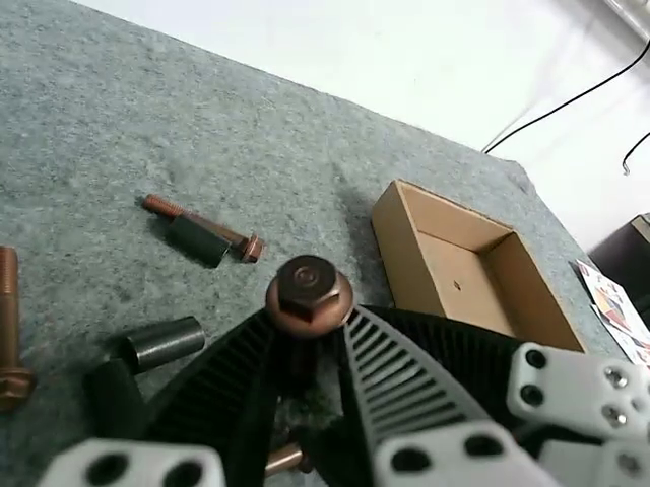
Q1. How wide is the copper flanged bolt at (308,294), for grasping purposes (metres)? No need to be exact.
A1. 0.02m

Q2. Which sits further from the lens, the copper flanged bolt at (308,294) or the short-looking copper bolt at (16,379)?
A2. the short-looking copper bolt

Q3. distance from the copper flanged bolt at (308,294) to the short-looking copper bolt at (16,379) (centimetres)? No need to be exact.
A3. 12cm

